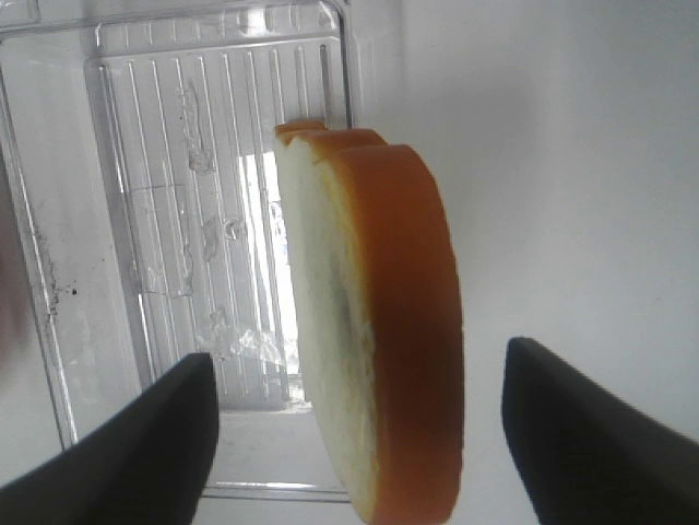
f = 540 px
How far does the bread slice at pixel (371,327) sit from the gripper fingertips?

Approx. 17 mm

